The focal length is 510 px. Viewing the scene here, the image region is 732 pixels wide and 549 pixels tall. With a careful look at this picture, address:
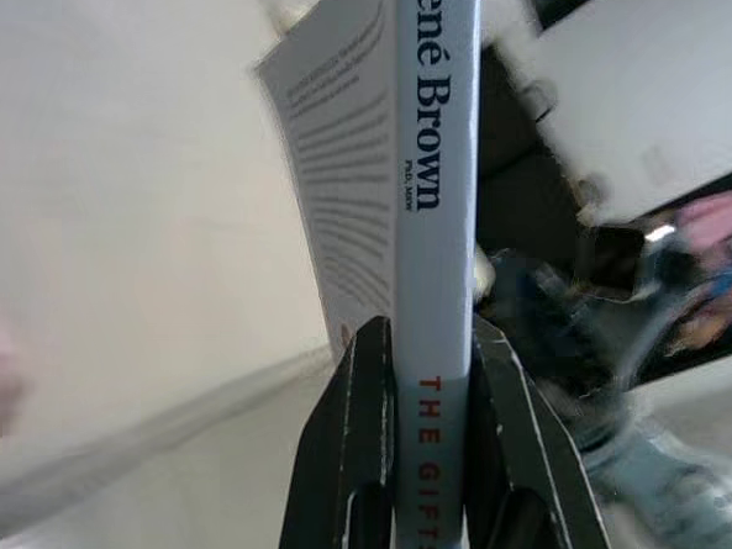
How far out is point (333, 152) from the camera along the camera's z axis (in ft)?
0.415

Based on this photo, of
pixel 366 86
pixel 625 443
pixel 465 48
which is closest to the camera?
pixel 465 48

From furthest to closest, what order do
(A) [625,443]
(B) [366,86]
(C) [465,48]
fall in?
(A) [625,443]
(B) [366,86]
(C) [465,48]

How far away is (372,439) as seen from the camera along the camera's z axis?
0.070 metres

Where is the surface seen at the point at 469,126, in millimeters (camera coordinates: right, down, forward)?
(14, -20, 67)

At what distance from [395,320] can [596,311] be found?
0.708ft

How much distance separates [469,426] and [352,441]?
0.062ft

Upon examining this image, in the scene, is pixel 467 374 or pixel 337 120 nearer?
pixel 467 374

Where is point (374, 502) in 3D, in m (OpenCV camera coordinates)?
(0.001, 0.030, 0.067)

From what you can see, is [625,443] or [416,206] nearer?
[416,206]

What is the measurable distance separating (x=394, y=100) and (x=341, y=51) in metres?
0.045

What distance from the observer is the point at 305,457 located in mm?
70

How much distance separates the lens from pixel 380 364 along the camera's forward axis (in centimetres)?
8.0

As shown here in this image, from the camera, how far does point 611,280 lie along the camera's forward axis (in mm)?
251

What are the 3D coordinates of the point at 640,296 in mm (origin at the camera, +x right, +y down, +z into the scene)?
(136, 11, 247)

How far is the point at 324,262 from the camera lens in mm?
169

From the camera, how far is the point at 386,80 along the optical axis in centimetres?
6.8

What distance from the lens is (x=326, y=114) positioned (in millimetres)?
123

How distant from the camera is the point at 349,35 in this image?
3.89 inches

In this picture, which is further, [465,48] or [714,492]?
[714,492]

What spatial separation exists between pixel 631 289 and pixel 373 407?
214mm

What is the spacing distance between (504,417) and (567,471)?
1.0cm
